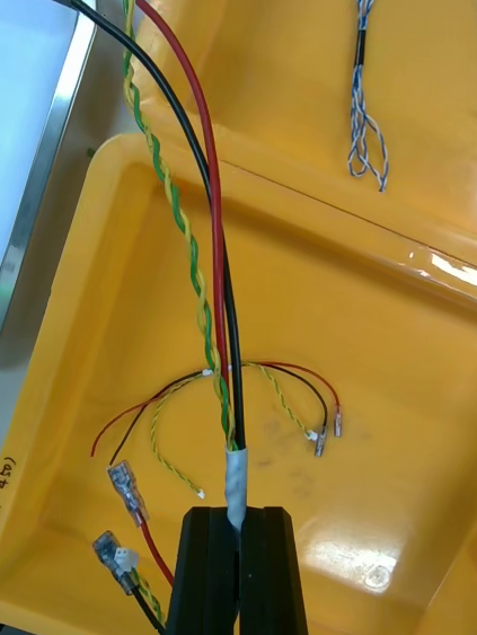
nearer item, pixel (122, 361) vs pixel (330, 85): Pixel (330, 85)
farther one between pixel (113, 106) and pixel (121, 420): Pixel (121, 420)
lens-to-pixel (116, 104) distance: 0.273 m
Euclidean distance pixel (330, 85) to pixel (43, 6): 0.178 m
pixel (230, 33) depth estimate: 0.260 m
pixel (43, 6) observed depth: 0.256 m
